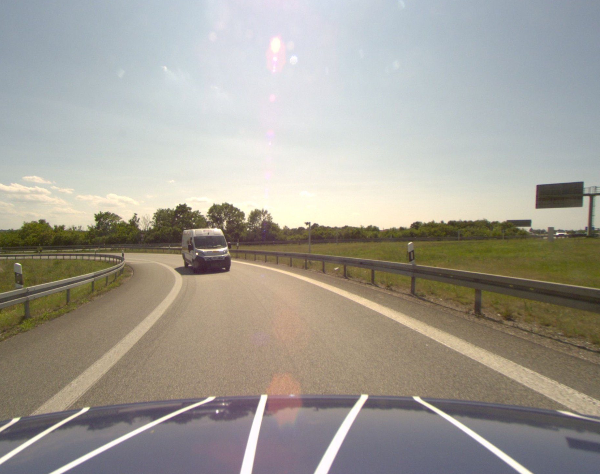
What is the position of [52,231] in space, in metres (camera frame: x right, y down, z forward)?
(-61.49, -1.48, 66.49)

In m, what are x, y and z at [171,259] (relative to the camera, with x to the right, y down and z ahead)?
(-13.23, 2.26, 28.77)

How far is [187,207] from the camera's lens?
228 feet

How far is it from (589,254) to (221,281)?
20385 millimetres

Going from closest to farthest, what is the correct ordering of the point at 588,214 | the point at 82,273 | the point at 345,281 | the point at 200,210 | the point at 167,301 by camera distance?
the point at 167,301
the point at 345,281
the point at 82,273
the point at 588,214
the point at 200,210

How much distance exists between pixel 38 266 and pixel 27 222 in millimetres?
52969

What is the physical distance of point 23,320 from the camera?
6.59 meters

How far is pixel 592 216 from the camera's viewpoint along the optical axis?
5487 cm

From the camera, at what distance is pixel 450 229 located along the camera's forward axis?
6483 centimetres

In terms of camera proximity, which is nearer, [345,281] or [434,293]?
[434,293]

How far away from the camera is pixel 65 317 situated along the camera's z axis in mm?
6898

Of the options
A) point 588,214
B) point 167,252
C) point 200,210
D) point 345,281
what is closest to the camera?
point 345,281

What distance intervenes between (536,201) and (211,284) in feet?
217

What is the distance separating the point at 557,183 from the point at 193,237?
6574 centimetres

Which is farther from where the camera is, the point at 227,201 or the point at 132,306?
the point at 227,201

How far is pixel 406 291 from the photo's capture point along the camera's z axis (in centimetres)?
917

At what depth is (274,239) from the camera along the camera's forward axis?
58.5m

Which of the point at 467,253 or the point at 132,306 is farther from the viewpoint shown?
the point at 467,253

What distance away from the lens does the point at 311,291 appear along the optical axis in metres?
9.17

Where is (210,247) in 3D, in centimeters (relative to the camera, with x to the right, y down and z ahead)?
(-515, 57, 1626)

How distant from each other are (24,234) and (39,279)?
63.7 meters

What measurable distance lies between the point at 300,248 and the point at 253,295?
29058 mm

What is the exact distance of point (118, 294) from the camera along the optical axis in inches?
403
